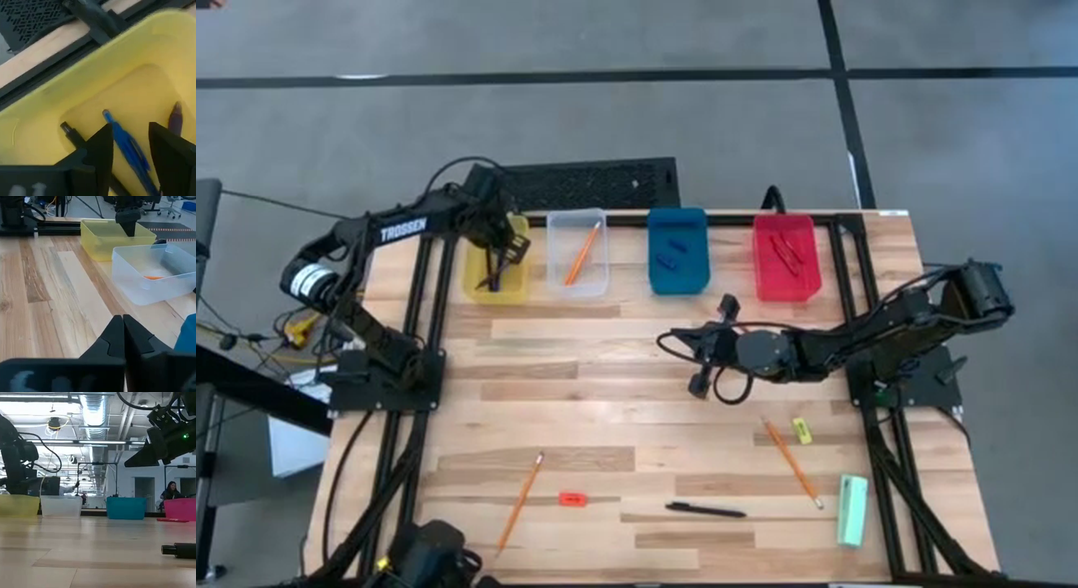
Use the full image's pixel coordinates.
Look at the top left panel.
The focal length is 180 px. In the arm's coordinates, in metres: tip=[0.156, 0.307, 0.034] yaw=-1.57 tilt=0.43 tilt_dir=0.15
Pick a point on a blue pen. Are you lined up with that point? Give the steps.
Blue pen: pixel (126, 147)
Where the gripper would land: (129, 126)
Gap right in the picture ≈ -0.002 m
Gap up in the picture ≈ -0.016 m
Picture right, in the arm's axes = (cos(yaw), sin(yaw)) = (cos(-1.57), sin(-1.57)) = (0.001, -1.000)
Picture up, in the arm's axes = (-sin(yaw), cos(yaw)) = (1.000, 0.001)
Move = gap right × picture right + gap up × picture up = -0.002 × (0.001, -1.000) + (-0.016) × (1.000, 0.001) = (-0.016, 0.002) m
New position = tip + move = (0.156, 0.307) + (-0.016, 0.002) = (0.140, 0.309) m
Distance to move = √((-0.016)² + 0.002²) = 0.016 m
Lined up (within 0.02 m)? 0.016 < 0.02, so yes
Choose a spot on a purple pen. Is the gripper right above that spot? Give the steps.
Purple pen: pixel (176, 116)
Where the gripper would land: (129, 126)
Gap right in the picture ≈ 0.038 m
Gap up in the picture ≈ 0.008 m
Picture right, in the arm's axes = (cos(yaw), sin(yaw)) = (cos(-1.57), sin(-1.57)) = (0.001, -1.000)
Picture up, in the arm's axes = (-sin(yaw), cos(yaw)) = (1.000, 0.001)
Move = gap right × picture right + gap up × picture up = 0.038 × (0.001, -1.000) + 0.008 × (1.000, 0.001) = (0.008, -0.038) m
New position = tip + move = (0.156, 0.307) + (0.008, -0.038) = (0.164, 0.269) m
Distance to move = √(0.008² + (-0.038)²) = 0.039 m
Lined up (within 0.02 m)? 0.039 ≥ 0.02, so no
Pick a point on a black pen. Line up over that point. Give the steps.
Black pen: pixel (70, 133)
Where the gripper would land: (129, 126)
Gap right in the picture ≈ -0.048 m
Gap up in the picture ≈ -0.005 m
Picture right, in the arm's axes = (cos(yaw), sin(yaw)) = (cos(-1.57), sin(-1.57)) = (0.001, -1.000)
Picture up, in the arm's axes = (-sin(yaw), cos(yaw)) = (1.000, 0.001)
Move = gap right × picture right + gap up × picture up = -0.048 × (0.001, -1.000) + (-0.005) × (1.000, 0.001) = (-0.005, 0.048) m
New position = tip + move = (0.156, 0.307) + (-0.005, 0.048) = (0.151, 0.355) m
Distance to move = √((-0.005)² + 0.048²) = 0.048 m
Lined up already (within 0.02 m)? 0.048 ≥ 0.02, so no
